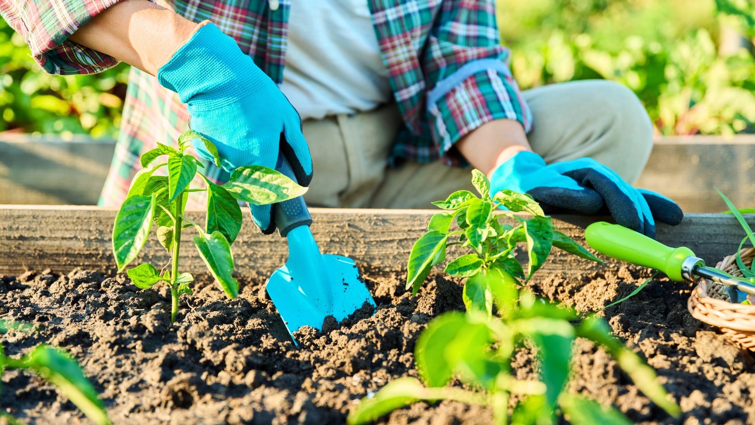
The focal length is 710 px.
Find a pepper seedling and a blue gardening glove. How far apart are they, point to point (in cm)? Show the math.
Pepper seedling: pixel (173, 219), depth ≈ 65.1 cm
Blue gardening glove: pixel (237, 110), depth ≈ 69.1 cm
Offset in the image plane ≈ 11.8 cm
Depth offset = 69.1 - 65.1 = 4.0 cm
Total distance = √(offset in the image plane² + depth offset²) = √(11.8² + 4.0²) = 12.5 cm
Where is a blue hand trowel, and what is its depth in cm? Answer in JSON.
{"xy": [310, 272], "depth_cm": 71.8}
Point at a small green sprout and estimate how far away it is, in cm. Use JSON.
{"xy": [486, 242], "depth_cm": 65.5}
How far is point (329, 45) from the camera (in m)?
0.971
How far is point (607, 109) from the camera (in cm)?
100.9
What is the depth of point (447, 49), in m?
0.993
